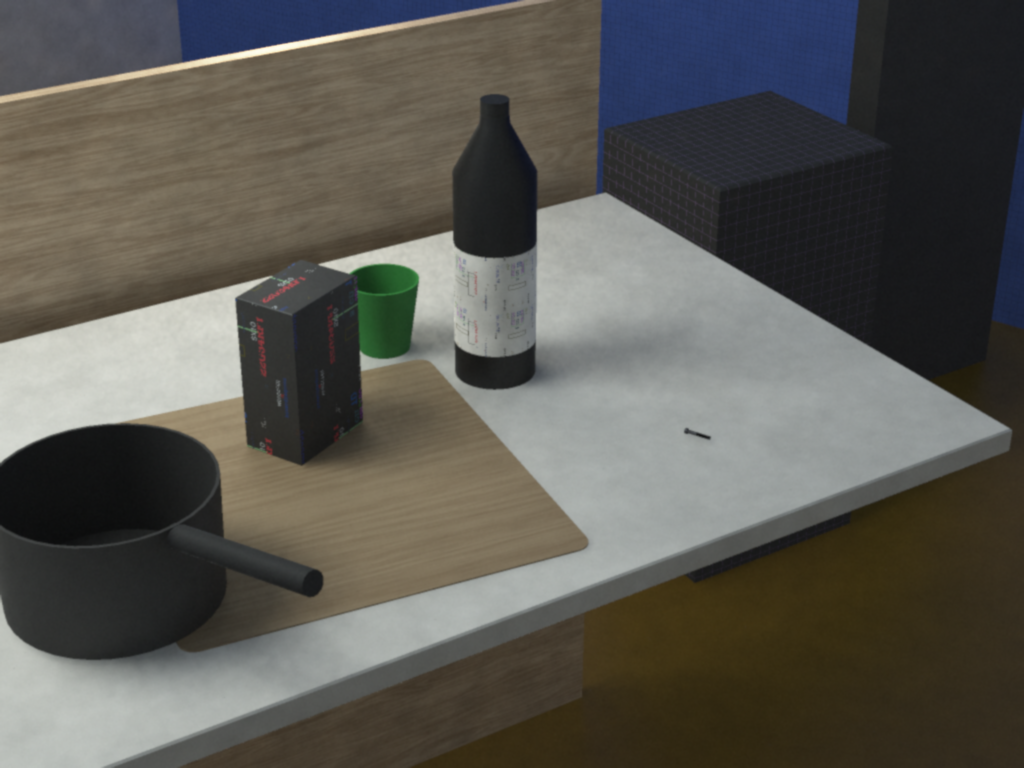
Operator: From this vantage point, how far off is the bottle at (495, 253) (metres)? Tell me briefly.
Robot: Looks like 1.82m.
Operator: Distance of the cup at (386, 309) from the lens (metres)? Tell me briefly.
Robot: About 1.92m from the camera.
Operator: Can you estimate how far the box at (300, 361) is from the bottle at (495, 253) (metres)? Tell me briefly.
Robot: Straight line: 0.25m.
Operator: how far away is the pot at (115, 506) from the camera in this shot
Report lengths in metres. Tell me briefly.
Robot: Roughly 1.64m.
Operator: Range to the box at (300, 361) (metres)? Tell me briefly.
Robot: It's roughly 1.70m from the lens.
